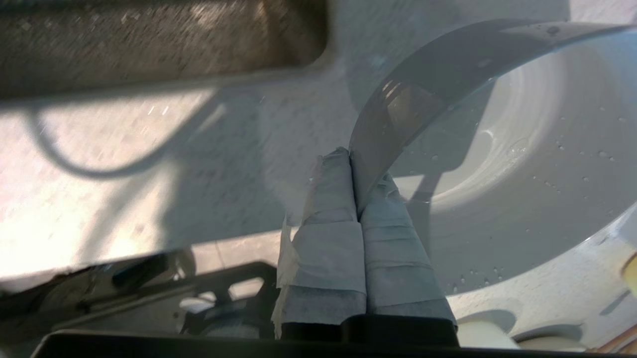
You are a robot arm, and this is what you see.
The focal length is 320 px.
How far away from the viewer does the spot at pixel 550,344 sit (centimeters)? It's roughly 38.5 cm from the lens.
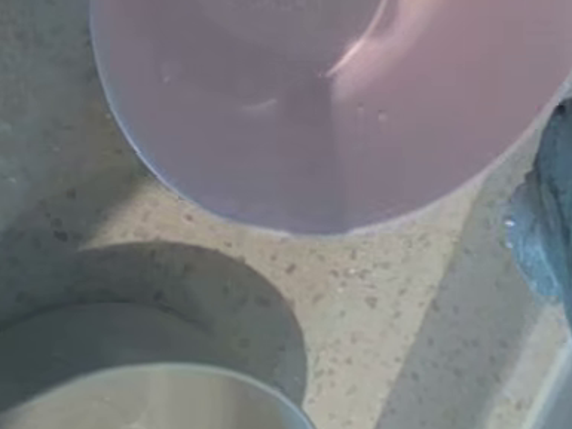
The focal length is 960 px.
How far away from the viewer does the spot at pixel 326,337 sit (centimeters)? It's roughly 30.8 cm from the lens.
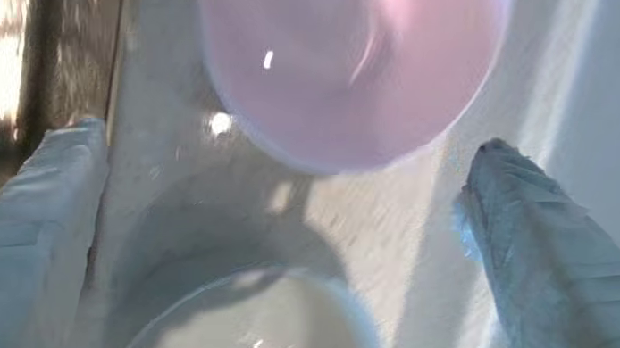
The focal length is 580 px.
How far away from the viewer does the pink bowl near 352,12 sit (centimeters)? It's roughly 25.8 cm from the lens.
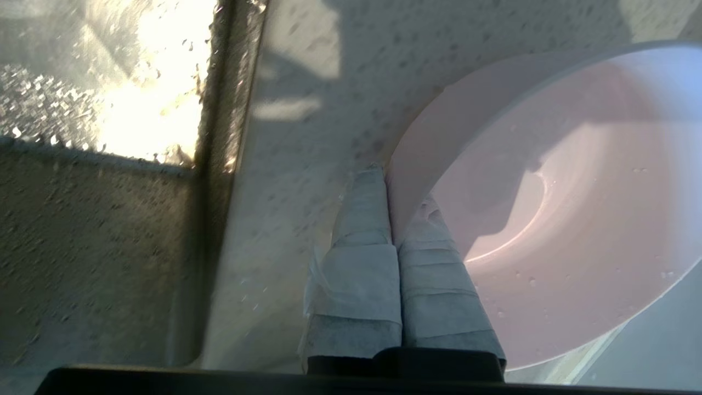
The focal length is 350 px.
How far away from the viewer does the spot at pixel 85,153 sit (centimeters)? It's roughly 28.5 cm from the lens.
